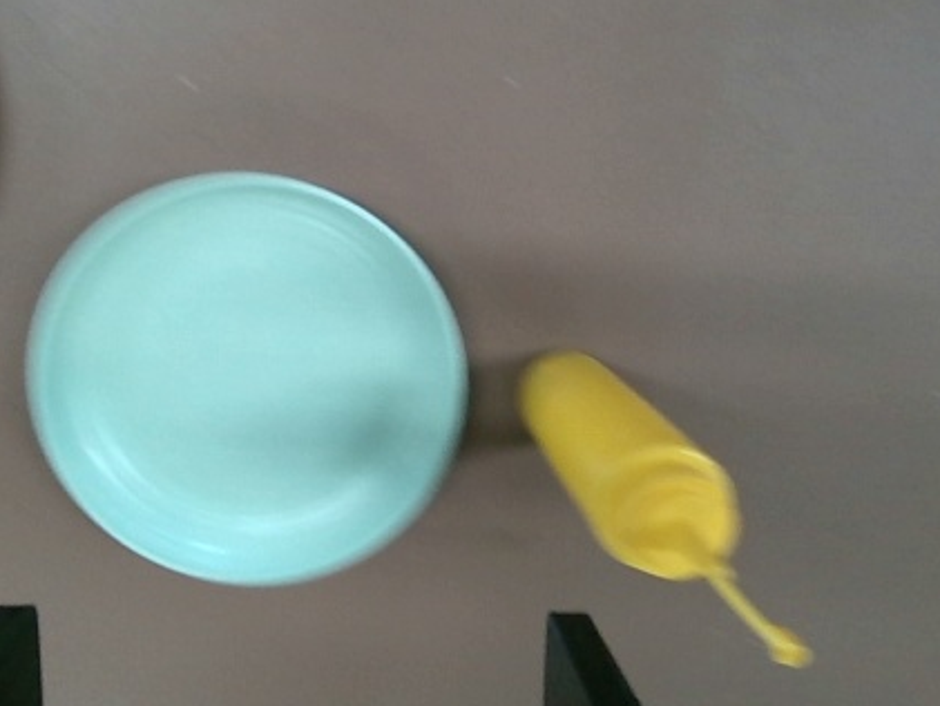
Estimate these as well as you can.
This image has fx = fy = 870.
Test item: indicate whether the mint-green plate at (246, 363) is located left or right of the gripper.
The answer is left.
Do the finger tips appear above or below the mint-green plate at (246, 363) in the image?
The finger tips appear below the mint-green plate at (246, 363) in the image.
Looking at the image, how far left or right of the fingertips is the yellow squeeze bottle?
Roughly 0.11 meters right.
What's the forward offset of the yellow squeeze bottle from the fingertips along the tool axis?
0.12 meters along the approach axis.
